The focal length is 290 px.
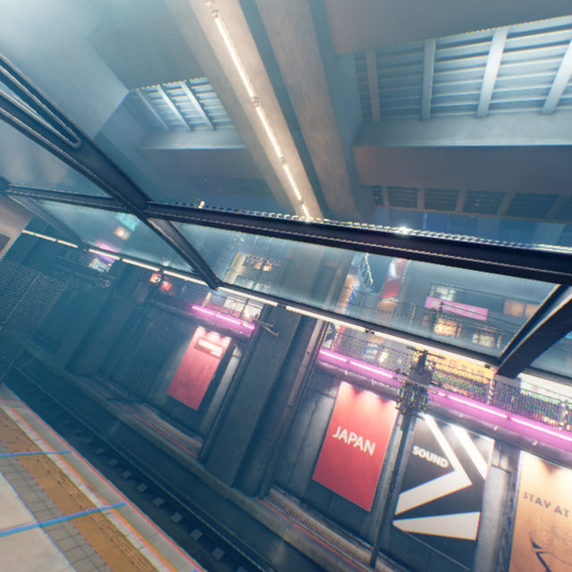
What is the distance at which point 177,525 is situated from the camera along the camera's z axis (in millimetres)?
10156

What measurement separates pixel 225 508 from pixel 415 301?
838 inches

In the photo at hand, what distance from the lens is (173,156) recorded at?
1694cm

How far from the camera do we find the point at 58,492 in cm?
741

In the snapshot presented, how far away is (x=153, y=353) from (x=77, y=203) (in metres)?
14.6

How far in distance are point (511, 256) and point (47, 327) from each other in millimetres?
32372

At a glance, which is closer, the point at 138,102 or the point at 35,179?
the point at 35,179

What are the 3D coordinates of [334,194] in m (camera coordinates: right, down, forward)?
(2.22, -4.18, 13.06)

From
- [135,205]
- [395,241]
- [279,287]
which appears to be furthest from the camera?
[279,287]

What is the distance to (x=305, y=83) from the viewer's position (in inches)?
347

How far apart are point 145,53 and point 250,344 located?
43.0 feet

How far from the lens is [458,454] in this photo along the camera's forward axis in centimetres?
1127

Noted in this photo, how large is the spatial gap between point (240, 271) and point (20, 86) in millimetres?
33910

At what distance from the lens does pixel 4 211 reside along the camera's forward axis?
417 inches

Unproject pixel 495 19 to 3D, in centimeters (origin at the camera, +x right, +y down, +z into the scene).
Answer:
(481, -613, 657)

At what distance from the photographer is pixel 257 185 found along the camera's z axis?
63.6 feet

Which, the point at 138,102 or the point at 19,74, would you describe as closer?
the point at 19,74

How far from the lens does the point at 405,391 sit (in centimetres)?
905

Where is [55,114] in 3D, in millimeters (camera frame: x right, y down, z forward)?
(-3577, -2660, 4445)

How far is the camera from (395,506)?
11297mm

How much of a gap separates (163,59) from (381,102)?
853 centimetres

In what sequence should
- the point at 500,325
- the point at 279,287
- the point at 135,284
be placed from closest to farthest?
1. the point at 279,287
2. the point at 135,284
3. the point at 500,325

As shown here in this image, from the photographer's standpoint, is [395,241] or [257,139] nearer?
[395,241]
